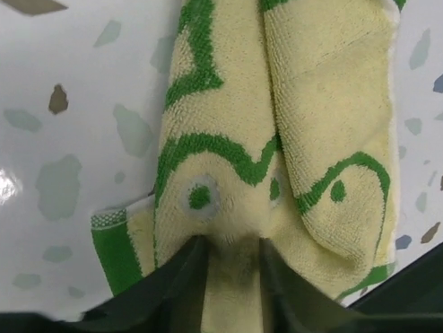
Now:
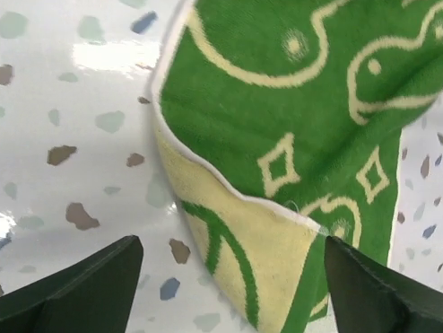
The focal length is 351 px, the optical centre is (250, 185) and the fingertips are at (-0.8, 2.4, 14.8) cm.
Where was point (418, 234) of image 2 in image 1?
[426, 92]
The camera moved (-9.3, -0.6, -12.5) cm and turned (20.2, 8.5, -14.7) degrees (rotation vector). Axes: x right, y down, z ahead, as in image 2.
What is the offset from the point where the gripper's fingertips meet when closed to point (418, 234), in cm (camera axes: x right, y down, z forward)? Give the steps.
Same point in image 1: (426, 92)
Lens distortion: small
Corrected for the turn = (426, 92) rotated by (-20.2, -8.5, 14.7) degrees = (365, 256)
Shift in x = 365 - 418 = -53 px
Pixels from centre = 365 - 250 = 115 px
Depth = (focal length · move right - pixels from centre · move ahead) / shift = (351 · (-9.3) - 115 · (-12.5)) / (-53) = (-3264.3 - (-1437.5)) / (-53) = -1826.8 / (-53) = 34.5 cm
Right of the camera ≈ 16.7 cm
Down from the camera ≈ 4.9 cm
From the fingertips = (right, down, depth) - fingertips = (16.7, 4.9, 34.5) - (-0.8, 2.4, 14.8) = (17.5, 2.5, 19.7) cm
Between the fingers? no
